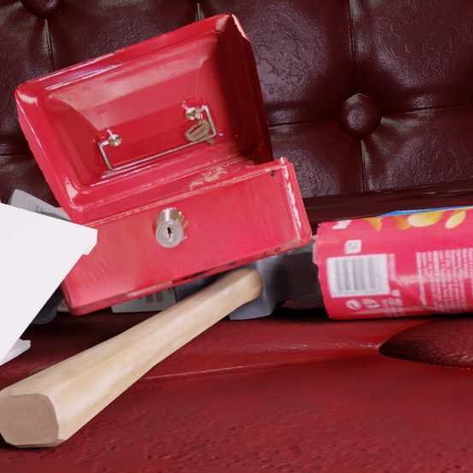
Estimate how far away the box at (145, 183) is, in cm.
50.9
